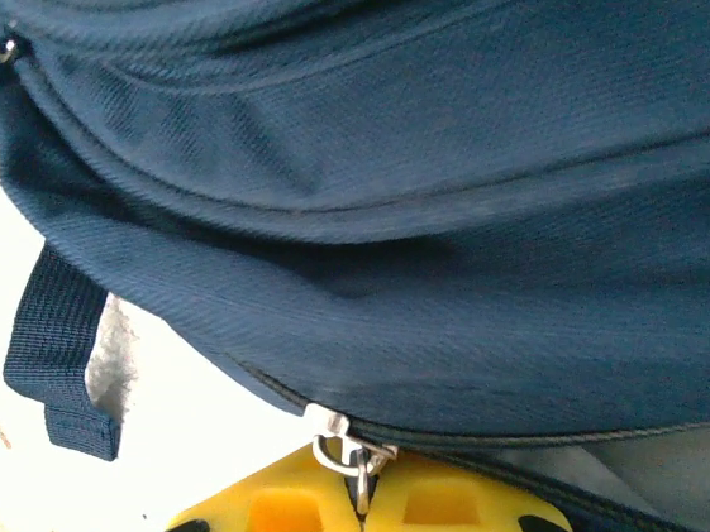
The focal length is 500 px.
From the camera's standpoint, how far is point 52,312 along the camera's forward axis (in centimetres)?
14.8

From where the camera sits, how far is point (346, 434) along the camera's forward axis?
0.076 m

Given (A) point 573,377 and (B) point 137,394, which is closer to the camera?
(A) point 573,377

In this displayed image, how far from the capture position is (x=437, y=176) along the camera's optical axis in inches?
2.86

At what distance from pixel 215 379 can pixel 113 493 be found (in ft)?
0.197

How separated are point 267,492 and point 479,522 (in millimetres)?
30

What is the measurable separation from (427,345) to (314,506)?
1.11 inches

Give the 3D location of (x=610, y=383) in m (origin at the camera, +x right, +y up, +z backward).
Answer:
(0.035, -0.016, -0.067)

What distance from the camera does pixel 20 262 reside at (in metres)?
0.196

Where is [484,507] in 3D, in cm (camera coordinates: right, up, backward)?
(1.7, -3.2, -6.5)

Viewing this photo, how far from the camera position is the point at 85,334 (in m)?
0.152

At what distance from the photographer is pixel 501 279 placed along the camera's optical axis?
0.238 feet

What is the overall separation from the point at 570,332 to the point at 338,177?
4.0 cm

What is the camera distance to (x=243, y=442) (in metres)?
0.156

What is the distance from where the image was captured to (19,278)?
19.5 cm

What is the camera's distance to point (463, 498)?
7.0 centimetres

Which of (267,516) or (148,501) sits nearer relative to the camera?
(267,516)

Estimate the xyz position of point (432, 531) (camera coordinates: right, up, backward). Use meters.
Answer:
(0.010, -0.033, -0.060)

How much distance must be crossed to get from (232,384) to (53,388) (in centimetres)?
5.5

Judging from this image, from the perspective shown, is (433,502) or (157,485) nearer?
(433,502)

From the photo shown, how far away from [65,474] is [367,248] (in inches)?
6.72
